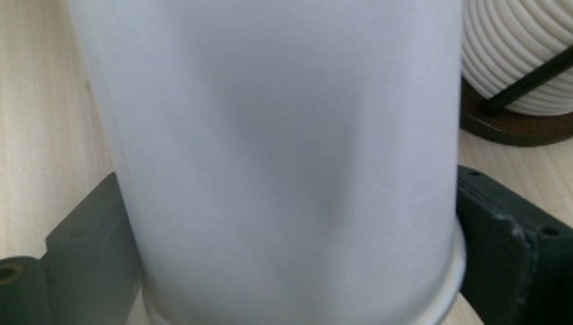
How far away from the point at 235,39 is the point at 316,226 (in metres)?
0.030

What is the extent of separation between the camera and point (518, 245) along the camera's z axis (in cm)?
7.1

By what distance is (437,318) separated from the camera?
0.076 meters

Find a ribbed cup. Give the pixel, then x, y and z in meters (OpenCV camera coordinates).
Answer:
[534,29], at (0.089, -0.048, 0.146)

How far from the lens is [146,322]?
152 millimetres

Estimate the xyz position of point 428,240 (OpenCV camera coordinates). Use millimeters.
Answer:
(25, 14, 71)

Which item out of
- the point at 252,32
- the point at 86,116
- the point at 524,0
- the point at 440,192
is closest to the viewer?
the point at 252,32

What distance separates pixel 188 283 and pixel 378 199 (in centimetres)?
3.5

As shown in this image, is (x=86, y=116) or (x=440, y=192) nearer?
(x=440, y=192)

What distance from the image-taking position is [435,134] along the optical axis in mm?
64

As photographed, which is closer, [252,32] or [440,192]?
[252,32]

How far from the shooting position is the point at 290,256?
0.062 m

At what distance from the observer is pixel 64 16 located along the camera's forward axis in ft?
0.615

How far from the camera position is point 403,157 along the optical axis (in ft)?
0.202

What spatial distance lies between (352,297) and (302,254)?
1.3 cm

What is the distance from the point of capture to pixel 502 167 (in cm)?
18.6

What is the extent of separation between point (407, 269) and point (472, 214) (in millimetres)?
23

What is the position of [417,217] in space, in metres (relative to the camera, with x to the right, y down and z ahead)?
(0.022, 0.009, 0.067)
